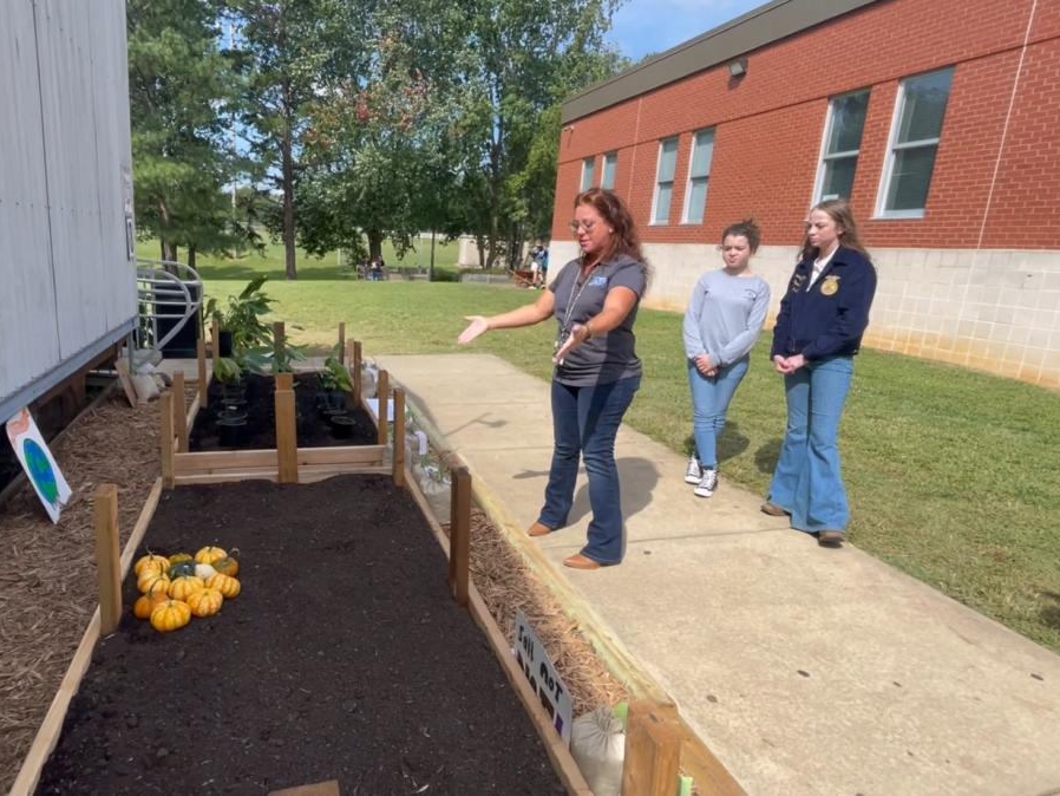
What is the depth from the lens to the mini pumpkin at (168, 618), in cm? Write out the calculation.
Edge pixels: (150, 616), (191, 616)
Real span parallel to the image plane: about 14.8 cm
Apparent span = 191 - 150 = 41 px
Focal length: about 700 px
Distance = focal length * real span / apparent span = 700 * 14.8 / 41 = 252.7 cm
